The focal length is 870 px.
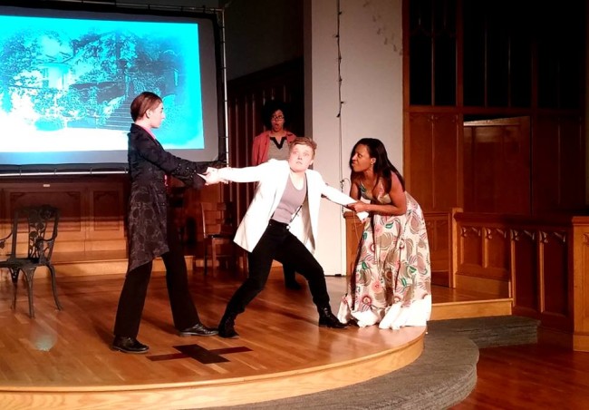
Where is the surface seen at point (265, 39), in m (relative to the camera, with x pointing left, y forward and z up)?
(0.34, 10.16, 1.94)

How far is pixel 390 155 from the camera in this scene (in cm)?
926

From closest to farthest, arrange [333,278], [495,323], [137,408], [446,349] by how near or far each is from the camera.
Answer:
[137,408]
[446,349]
[495,323]
[333,278]

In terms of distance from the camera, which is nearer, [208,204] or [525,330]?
[525,330]

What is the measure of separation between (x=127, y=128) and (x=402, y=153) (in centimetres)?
317

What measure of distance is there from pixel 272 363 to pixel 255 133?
6.05 meters

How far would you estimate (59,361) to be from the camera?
4723mm

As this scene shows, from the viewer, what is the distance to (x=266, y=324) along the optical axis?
5.86m

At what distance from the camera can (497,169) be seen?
35.3ft

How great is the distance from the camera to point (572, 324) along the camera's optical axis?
263 inches

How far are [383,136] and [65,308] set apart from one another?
4020mm

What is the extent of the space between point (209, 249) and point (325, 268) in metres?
1.37

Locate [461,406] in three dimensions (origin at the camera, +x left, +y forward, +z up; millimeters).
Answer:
(-959, 4980, -1156)

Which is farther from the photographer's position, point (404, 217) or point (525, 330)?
point (525, 330)

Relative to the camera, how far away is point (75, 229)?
31.7ft

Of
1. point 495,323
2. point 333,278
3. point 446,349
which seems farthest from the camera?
point 333,278

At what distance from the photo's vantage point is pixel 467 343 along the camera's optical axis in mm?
5898

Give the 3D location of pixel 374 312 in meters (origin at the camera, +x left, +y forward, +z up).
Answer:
(-0.53, 5.71, -0.71)

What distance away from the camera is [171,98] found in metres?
7.67

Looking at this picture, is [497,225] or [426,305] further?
[497,225]

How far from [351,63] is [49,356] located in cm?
517

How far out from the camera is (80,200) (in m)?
9.76

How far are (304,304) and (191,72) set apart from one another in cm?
243
